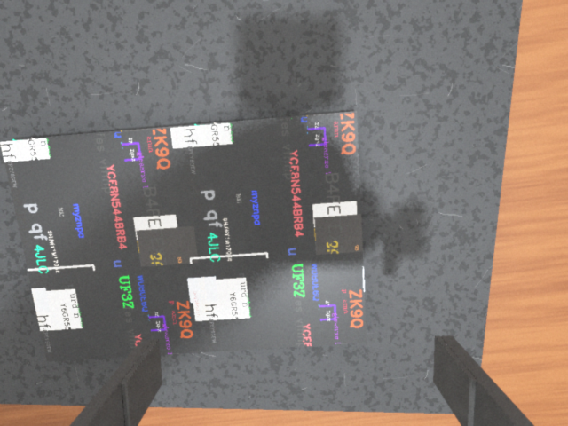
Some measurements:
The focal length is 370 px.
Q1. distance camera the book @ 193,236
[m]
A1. 0.219 m

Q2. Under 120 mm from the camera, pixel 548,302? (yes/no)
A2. no

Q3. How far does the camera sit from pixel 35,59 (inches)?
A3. 8.4 in

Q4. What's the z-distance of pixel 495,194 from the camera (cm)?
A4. 22.3 cm

